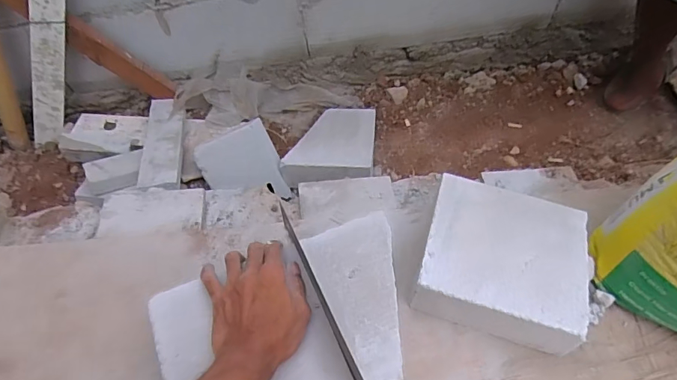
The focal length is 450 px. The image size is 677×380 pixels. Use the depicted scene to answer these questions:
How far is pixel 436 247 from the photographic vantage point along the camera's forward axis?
22.08 inches

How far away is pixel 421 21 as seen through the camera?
41.21 inches

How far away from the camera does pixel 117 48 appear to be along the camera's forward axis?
1005 mm

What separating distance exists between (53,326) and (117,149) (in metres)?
0.50

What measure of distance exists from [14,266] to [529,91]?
1.08 metres

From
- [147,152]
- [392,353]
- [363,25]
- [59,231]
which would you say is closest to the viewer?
[392,353]

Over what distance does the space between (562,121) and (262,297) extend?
88.1 cm

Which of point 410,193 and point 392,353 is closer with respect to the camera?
point 392,353

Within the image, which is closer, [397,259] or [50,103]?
[397,259]

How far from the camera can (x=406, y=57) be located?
111.0 centimetres

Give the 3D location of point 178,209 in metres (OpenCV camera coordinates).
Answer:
(-0.244, 0.029, 0.681)

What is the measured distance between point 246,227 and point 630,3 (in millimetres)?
985

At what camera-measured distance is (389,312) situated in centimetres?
51.1

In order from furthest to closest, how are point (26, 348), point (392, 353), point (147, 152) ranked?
point (147, 152) → point (26, 348) → point (392, 353)

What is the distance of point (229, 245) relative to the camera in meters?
0.64

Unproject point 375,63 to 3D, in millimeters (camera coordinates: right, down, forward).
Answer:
(92, -314, 1114)

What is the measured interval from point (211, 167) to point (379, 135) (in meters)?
0.40

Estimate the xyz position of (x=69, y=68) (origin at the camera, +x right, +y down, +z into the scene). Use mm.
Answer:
(-606, -274, 1007)

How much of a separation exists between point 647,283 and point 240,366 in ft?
1.60

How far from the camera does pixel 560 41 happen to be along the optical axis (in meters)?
1.11

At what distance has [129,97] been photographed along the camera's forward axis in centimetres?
112.0

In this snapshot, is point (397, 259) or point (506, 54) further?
point (506, 54)

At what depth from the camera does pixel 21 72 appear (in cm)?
99.2
